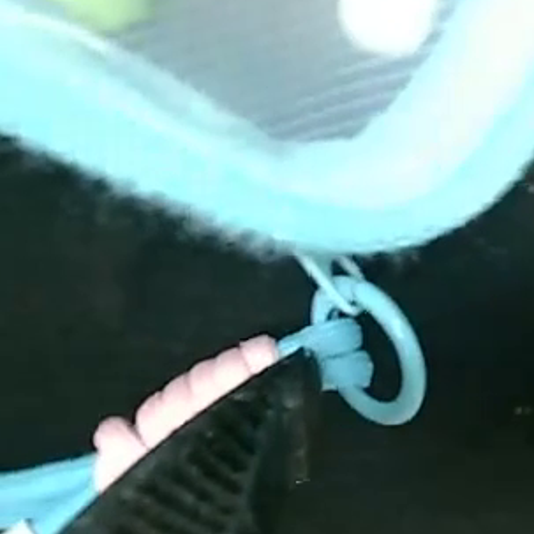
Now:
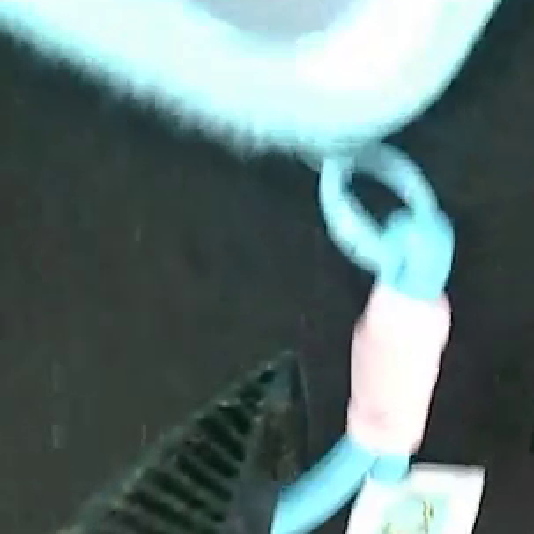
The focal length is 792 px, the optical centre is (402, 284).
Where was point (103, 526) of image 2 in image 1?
on the gripper
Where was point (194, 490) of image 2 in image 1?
on the gripper
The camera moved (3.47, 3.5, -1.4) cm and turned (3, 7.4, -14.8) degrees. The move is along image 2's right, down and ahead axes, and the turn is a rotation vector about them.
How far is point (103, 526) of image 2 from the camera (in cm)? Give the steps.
In image 1: it moves with the camera, so can't triangulate
Depth: about 9.1 cm
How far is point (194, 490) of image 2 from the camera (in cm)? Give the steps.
In image 1: it moves with the camera, so can't triangulate
Depth: about 9.8 cm
